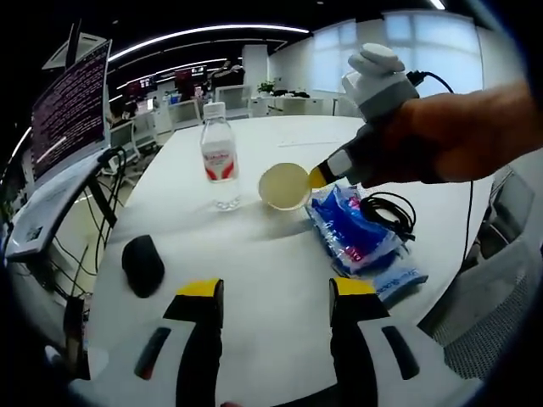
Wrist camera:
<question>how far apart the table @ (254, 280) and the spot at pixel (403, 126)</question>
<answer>roughly 21.9cm</answer>
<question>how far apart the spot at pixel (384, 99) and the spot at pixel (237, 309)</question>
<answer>roughly 25.0cm</answer>
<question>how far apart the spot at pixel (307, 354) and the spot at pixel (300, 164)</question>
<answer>roughly 41.6cm</answer>
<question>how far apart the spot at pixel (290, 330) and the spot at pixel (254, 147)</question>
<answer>roughly 52.4cm</answer>
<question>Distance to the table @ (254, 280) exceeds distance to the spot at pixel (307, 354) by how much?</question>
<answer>roughly 7.4cm</answer>
